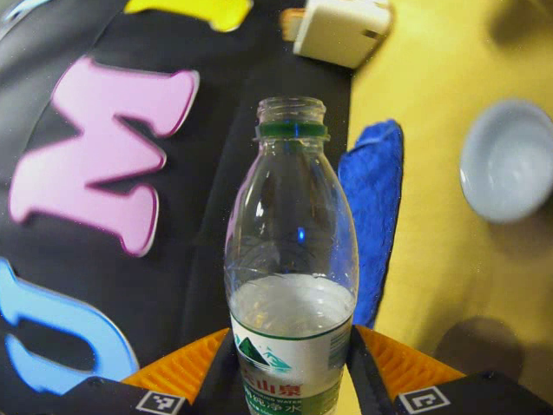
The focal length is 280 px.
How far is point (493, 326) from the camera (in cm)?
13.1
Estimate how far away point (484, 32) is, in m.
0.189
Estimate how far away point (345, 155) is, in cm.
51.1
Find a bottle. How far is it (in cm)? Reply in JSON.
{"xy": [292, 256], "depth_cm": 10.2}
